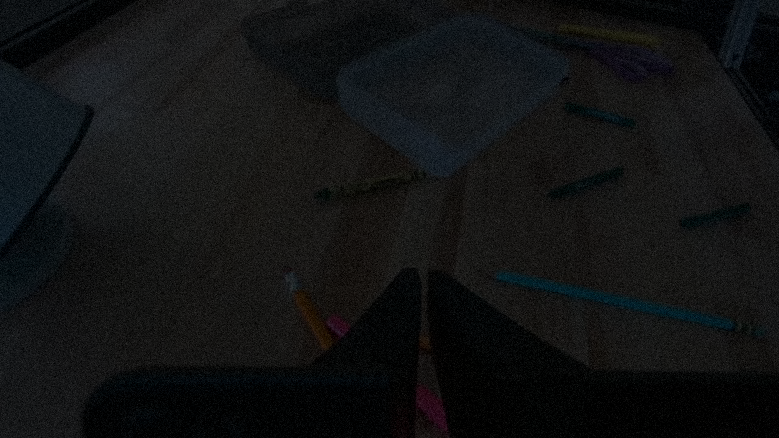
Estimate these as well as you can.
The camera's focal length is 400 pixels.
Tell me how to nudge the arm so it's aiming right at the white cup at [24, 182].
left by 17.0 cm, up by 1.4 cm

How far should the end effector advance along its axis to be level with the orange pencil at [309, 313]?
10.3 cm

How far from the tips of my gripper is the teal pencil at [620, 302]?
21.1 cm

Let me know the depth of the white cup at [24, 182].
16.9 cm

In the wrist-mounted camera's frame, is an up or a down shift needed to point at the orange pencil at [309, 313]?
down

